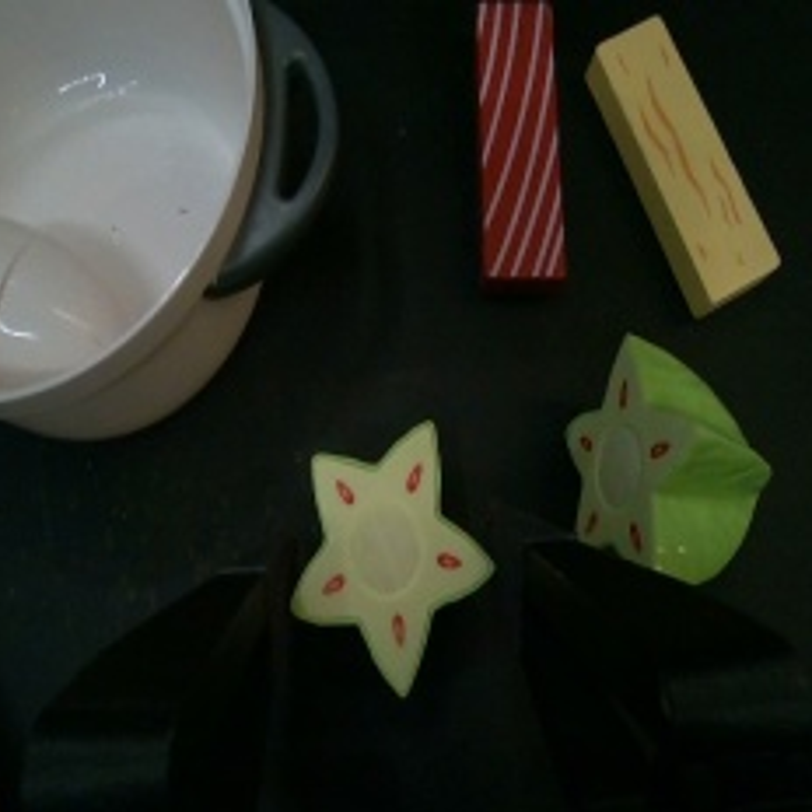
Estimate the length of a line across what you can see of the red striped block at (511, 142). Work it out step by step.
Real size ≈ 2.6 cm
Opposite edges: (481, 144), (558, 140)
Size in pixels = sqrt((558 - 481)^2 + (144 - 140)^2) = 77 px
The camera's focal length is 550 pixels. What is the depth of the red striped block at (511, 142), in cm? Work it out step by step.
Depth = focal length * real size / size in pixels = 550 * 2.6 / 77 = 18.6 cm
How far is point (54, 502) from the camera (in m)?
0.17
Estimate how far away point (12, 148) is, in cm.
17.4
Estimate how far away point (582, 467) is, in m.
0.16
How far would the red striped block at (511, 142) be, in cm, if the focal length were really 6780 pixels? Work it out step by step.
Depth = focal length * real size / size in pixels = 6780 * 2.6 / 77 = 228.9 cm
